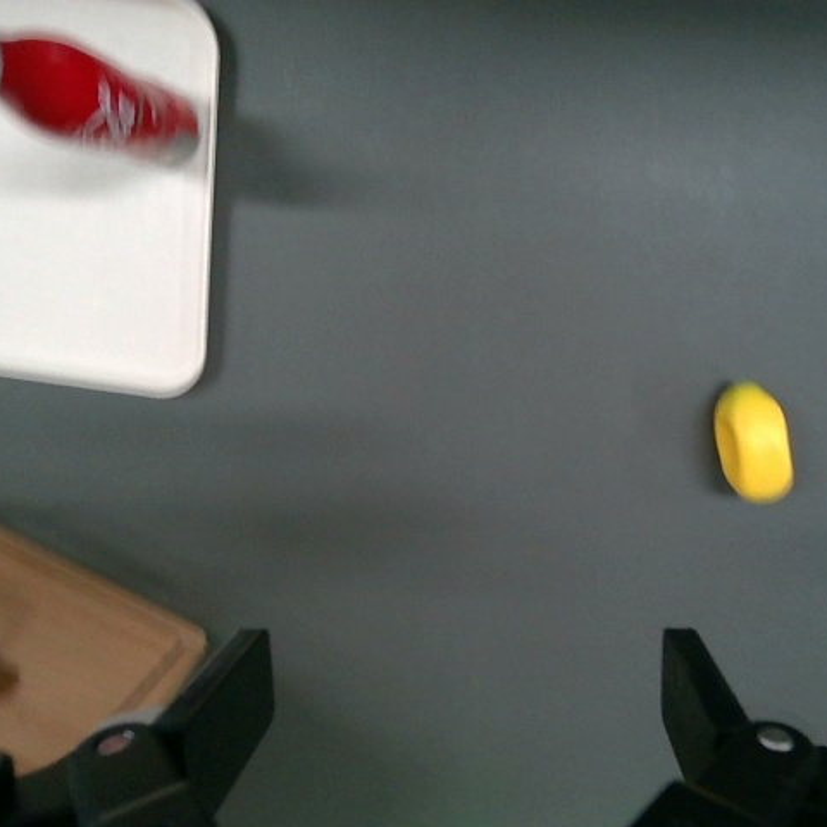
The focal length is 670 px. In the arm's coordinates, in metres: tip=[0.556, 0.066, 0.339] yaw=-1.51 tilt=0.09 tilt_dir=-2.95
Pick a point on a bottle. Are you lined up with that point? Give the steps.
Bottle: pixel (66, 90)
Where the gripper would land: (483, 386)
Gap right in the picture ≈ -0.204 m
Gap up in the picture ≈ 0.178 m
Picture right, in the arm's axes = (cos(yaw), sin(yaw)) = (cos(-1.51), sin(-1.51)) = (0.061, -0.998)
Picture up, in the arm's axes = (-sin(yaw), cos(yaw)) = (0.998, 0.061)
Move = gap right × picture right + gap up × picture up = -0.204 × (0.061, -0.998) + 0.178 × (0.998, 0.061) = (0.165, 0.214) m
Goal = tip + move = (0.556, 0.066) + (0.165, 0.214) = (0.721, 0.280) m
Length of the move = √(0.165² + 0.214²) = 0.270 m
Lined up (within 0.02 m)? 0.270 ≥ 0.02, so no
